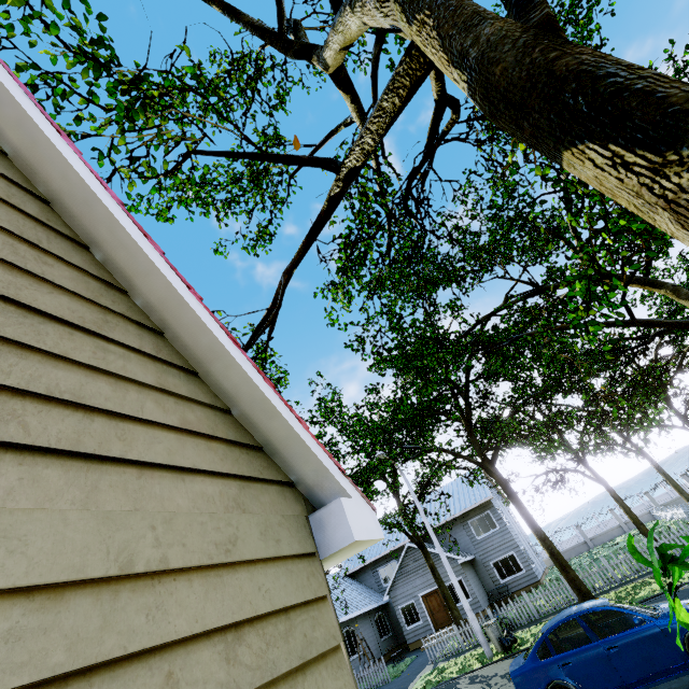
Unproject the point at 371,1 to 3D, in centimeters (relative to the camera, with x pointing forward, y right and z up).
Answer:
(301, 24, 300)

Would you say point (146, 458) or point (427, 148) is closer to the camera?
point (146, 458)

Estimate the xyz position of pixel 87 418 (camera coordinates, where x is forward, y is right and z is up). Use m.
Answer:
(1.63, -1.21, -0.35)

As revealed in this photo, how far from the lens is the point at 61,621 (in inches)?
44.3

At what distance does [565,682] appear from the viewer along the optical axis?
22.1 feet

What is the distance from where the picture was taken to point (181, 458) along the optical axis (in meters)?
1.92

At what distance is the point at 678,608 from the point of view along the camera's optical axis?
12.2 feet

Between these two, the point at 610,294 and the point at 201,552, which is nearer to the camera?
the point at 201,552

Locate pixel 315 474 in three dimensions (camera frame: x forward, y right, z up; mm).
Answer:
(2625, -217, -988)

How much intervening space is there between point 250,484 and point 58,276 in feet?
5.54

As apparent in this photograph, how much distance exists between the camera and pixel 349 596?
86.4 feet

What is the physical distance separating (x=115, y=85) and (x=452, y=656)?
24014 mm

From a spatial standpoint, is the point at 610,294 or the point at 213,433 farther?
the point at 610,294

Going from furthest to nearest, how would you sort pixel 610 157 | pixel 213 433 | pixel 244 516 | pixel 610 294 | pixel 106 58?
pixel 610 294 > pixel 106 58 > pixel 213 433 > pixel 244 516 > pixel 610 157

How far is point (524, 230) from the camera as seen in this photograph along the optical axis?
32.0 feet

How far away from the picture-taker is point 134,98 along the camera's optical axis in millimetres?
3750

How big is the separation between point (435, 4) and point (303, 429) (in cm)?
303

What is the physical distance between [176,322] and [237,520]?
53.7 inches

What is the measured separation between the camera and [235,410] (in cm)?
254

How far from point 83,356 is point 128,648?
1.30 metres

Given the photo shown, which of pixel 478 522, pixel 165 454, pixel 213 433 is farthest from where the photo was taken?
pixel 478 522

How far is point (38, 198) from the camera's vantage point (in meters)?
2.22

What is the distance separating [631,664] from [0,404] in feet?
33.5
